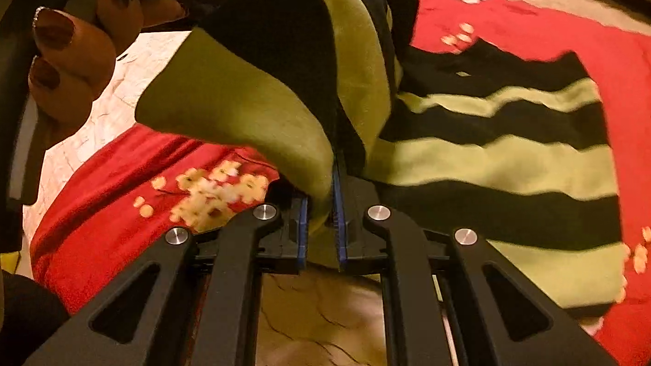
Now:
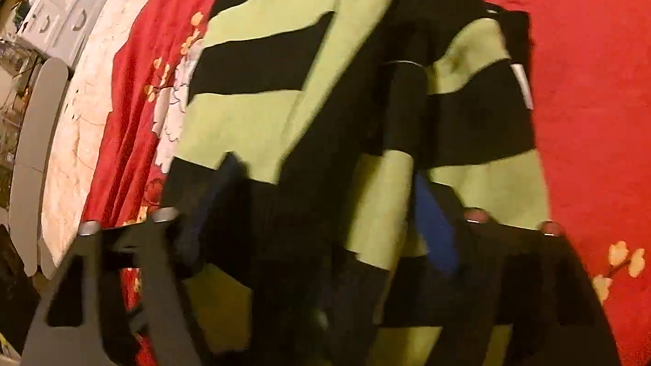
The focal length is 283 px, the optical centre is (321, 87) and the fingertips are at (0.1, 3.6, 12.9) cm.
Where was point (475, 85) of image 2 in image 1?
[585, 108]
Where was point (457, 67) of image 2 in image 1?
[574, 98]
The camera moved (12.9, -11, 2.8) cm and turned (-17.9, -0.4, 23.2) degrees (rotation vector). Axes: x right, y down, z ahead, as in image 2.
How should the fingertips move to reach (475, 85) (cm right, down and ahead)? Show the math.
In image 1: (585, 108)
Lens distortion: too large to triangulate
Depth by eye: about 11.2 cm
Right of the camera: about 6.8 cm
Down from the camera: about -0.1 cm
Offset = (right, down, depth) - fingertips = (6.8, -0.1, 11.2) - (0.1, 3.6, 12.9) = (6.7, -3.7, -1.7) cm
Between the fingers? no
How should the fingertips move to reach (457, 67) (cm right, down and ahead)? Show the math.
In image 1: (574, 98)
Lens distortion: too large to triangulate
Depth by eye: about 12.1 cm
Right of the camera: about 6.4 cm
Down from the camera: about -0.9 cm
Offset = (right, down, depth) - fingertips = (6.4, -0.9, 12.1) - (0.1, 3.6, 12.9) = (6.3, -4.5, -0.8) cm
Between the fingers? no
